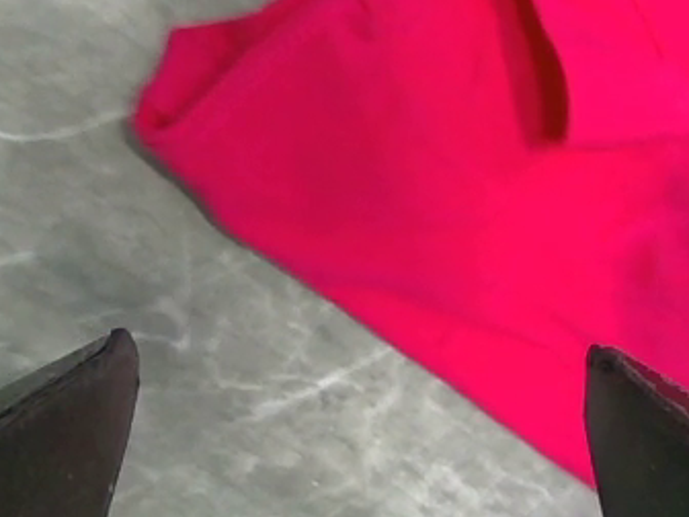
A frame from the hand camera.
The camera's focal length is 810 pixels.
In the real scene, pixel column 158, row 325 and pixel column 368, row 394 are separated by 4.0 in, point to point.
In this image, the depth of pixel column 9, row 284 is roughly 11.0 in.
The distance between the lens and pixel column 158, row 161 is 11.5 in.
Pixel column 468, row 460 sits 15.6 in from the camera.
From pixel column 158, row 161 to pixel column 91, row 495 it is 7.0 in.
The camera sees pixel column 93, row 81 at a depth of 10.8 in.
